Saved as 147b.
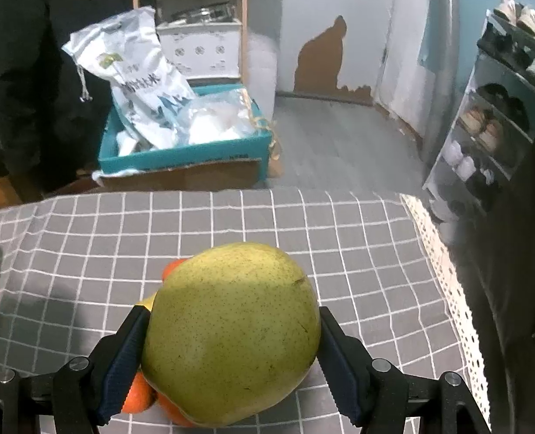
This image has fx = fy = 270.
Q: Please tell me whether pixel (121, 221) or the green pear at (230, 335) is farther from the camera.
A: pixel (121, 221)
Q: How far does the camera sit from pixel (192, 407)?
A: around 71 mm
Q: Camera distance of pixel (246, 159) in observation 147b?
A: around 543 mm
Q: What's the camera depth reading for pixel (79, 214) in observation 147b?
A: around 315 mm
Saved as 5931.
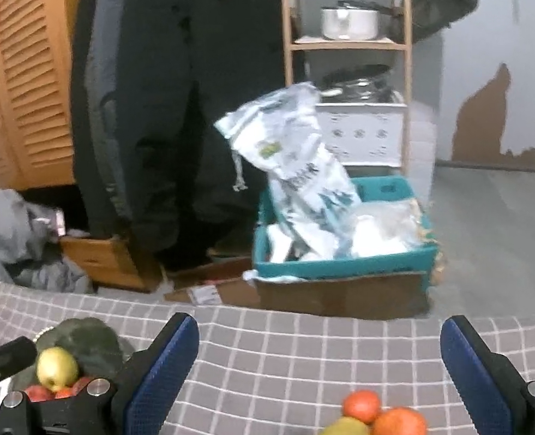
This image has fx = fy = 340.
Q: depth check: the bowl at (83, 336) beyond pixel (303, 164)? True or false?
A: false
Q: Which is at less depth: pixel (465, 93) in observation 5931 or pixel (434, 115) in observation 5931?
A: pixel (434, 115) in observation 5931
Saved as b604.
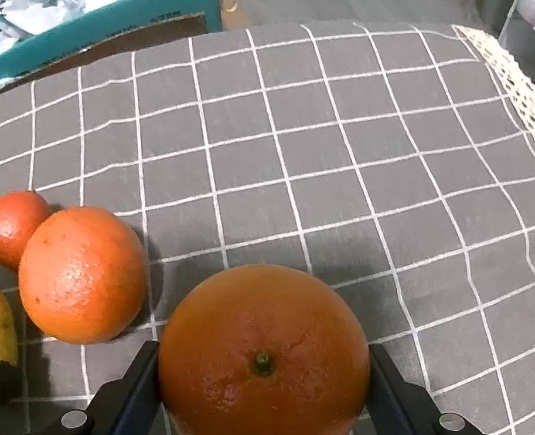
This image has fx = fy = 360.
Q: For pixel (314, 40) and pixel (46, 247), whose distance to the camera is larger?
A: pixel (314, 40)
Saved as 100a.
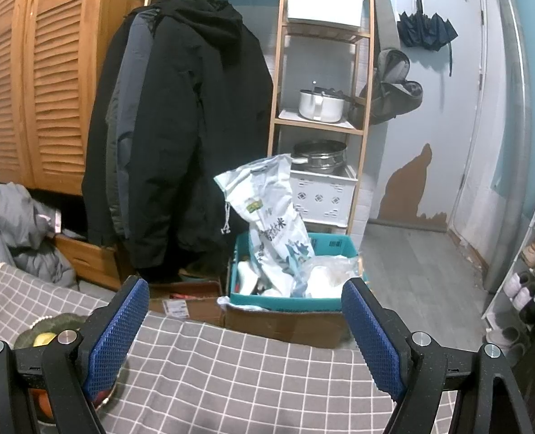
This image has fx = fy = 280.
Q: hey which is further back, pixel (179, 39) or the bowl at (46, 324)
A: pixel (179, 39)
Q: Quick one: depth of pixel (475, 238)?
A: around 1462 mm
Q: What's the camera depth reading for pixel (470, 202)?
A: around 1510 mm
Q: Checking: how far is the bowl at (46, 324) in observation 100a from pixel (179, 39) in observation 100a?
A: around 717 mm
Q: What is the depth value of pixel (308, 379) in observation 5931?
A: around 397 mm
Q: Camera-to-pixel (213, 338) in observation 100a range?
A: around 470 mm
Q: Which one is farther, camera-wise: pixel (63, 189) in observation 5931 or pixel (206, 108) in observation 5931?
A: pixel (63, 189) in observation 5931
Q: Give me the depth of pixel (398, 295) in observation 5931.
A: around 643 mm
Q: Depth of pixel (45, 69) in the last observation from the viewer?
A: around 601 mm
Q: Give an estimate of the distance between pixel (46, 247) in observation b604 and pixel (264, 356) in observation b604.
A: around 105 mm
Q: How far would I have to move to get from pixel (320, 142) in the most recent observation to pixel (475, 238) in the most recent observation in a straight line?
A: around 1329 mm
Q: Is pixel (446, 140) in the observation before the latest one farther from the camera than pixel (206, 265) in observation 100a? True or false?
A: false
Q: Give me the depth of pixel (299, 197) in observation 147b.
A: around 365 mm
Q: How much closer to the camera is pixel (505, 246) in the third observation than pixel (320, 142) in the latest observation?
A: 852 mm
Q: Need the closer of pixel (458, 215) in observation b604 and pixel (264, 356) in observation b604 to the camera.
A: pixel (264, 356) in observation b604
